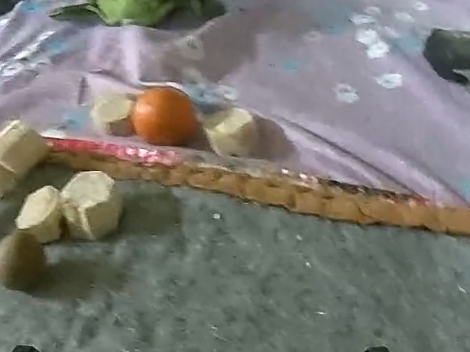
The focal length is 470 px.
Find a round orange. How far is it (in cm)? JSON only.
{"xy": [163, 113], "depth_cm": 24.4}
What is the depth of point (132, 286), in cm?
19.6
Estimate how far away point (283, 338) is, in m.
0.173
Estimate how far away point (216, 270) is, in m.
0.197
